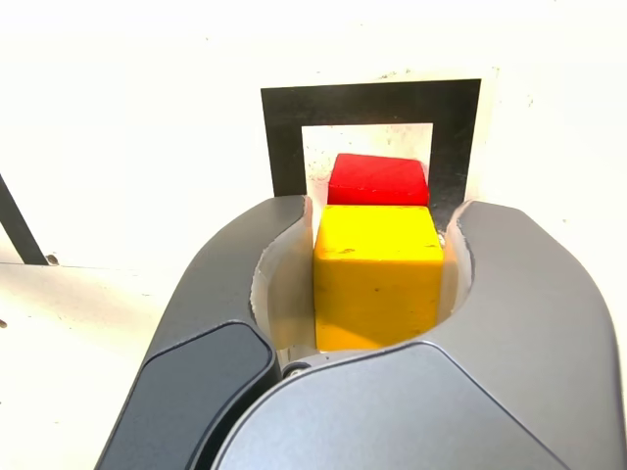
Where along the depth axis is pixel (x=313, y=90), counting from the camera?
approx. 0.17 m
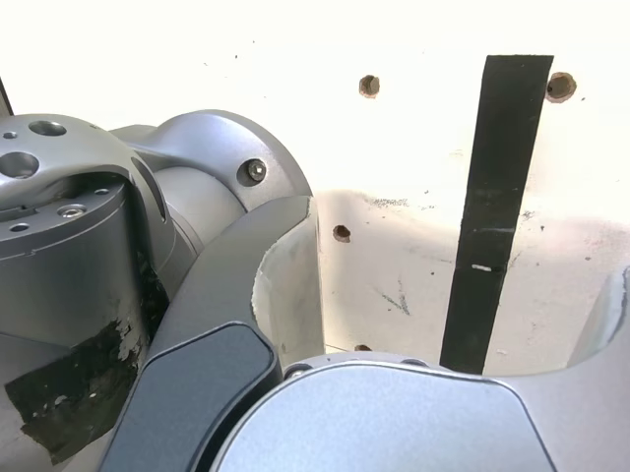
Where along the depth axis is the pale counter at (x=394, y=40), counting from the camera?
approx. 0.14 m
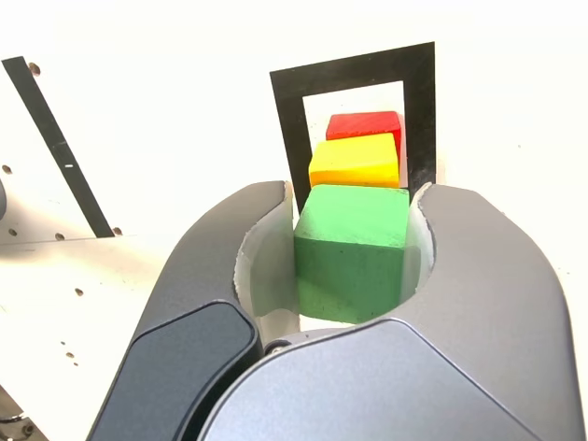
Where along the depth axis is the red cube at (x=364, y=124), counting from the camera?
approx. 0.21 m
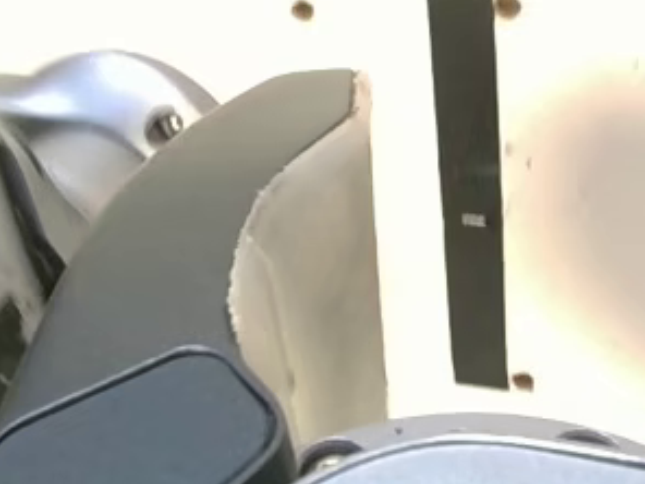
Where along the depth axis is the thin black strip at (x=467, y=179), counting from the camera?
approx. 0.27 m
